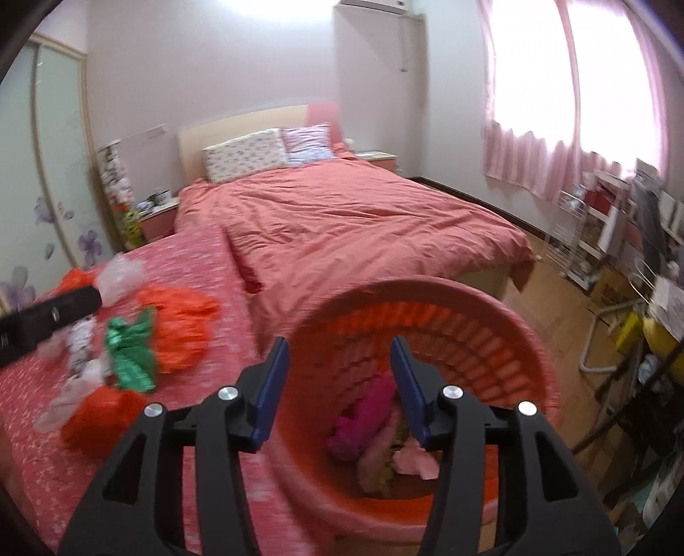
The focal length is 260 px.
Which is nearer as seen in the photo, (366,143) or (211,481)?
(211,481)

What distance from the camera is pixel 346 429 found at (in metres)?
0.342

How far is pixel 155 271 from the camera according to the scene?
35.4cm

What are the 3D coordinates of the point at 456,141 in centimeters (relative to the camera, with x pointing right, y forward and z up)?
(123.5, 231.0, 147.1)

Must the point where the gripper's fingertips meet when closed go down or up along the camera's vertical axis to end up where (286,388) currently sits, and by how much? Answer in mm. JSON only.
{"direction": "down", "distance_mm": 67}

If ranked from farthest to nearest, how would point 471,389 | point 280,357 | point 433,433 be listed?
1. point 471,389
2. point 280,357
3. point 433,433

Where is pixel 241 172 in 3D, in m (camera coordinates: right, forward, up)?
(-0.788, 1.880, 0.867)

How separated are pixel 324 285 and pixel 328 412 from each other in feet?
1.303

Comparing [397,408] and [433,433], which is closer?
[433,433]

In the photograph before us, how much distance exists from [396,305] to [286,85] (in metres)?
2.477

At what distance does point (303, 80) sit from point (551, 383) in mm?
2698

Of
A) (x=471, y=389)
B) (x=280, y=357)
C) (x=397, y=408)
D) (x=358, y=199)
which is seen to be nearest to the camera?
(x=280, y=357)

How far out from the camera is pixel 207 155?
177.2 cm

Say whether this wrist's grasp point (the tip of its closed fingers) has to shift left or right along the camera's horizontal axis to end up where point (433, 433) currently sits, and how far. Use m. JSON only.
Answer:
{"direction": "right", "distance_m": 0.026}

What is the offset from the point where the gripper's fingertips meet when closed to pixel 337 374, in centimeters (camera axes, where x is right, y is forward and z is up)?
(-0.4, 21.3, -9.1)

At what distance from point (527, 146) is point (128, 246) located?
3592 millimetres

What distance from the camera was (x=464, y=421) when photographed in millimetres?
61

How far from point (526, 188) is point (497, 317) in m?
2.268

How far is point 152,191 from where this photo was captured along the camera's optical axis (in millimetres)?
1853

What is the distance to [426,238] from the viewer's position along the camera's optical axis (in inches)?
33.41

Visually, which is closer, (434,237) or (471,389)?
(471,389)

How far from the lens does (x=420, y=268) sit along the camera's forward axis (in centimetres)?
74.8

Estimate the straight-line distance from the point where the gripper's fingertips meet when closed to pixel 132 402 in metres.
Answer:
0.160

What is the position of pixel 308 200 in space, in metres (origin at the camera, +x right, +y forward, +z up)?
(-0.163, 1.322, 0.416)

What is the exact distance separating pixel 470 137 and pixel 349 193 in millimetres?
1763

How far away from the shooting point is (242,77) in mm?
1694

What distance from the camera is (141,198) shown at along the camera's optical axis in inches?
71.84
